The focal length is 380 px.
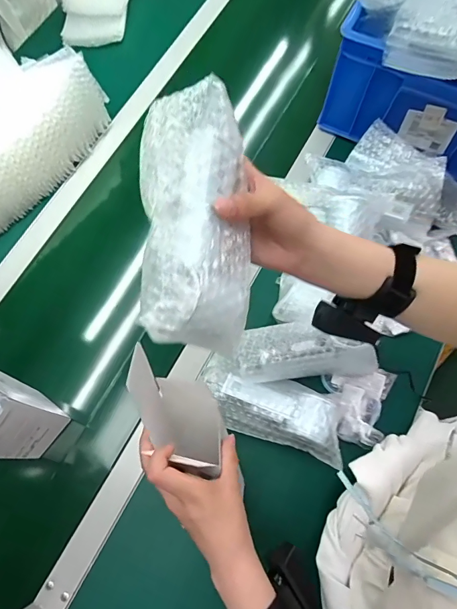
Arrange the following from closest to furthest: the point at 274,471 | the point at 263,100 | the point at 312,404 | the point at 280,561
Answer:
the point at 280,561
the point at 312,404
the point at 274,471
the point at 263,100

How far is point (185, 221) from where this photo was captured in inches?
11.05

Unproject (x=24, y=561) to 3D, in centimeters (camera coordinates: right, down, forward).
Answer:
(-45.1, 56.9, 75.1)

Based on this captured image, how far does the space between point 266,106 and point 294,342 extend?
1.507 metres

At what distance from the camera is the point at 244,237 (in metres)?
0.314

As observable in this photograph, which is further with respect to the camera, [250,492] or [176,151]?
[250,492]

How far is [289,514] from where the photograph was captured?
20.38 inches

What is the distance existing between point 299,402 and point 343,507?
132mm

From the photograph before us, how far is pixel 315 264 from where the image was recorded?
1.154 ft

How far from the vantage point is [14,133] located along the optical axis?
598 mm

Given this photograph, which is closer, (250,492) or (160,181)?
(160,181)

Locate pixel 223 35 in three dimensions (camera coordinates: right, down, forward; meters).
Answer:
(-0.027, -0.917, 1.469)

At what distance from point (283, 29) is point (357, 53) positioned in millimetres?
1079

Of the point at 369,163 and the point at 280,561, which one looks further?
the point at 369,163

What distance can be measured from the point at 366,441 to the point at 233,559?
0.261 metres

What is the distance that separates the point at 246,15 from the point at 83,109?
1.014m

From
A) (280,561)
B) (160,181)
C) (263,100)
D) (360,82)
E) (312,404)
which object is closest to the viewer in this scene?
(160,181)

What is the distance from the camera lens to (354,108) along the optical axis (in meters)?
0.715

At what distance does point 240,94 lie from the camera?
170.8cm

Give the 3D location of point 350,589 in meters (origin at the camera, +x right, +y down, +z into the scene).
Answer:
(0.130, 0.306, 0.385)

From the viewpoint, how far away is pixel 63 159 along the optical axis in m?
0.685

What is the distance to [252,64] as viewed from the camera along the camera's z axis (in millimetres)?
1615

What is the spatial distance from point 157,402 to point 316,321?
0.193 metres
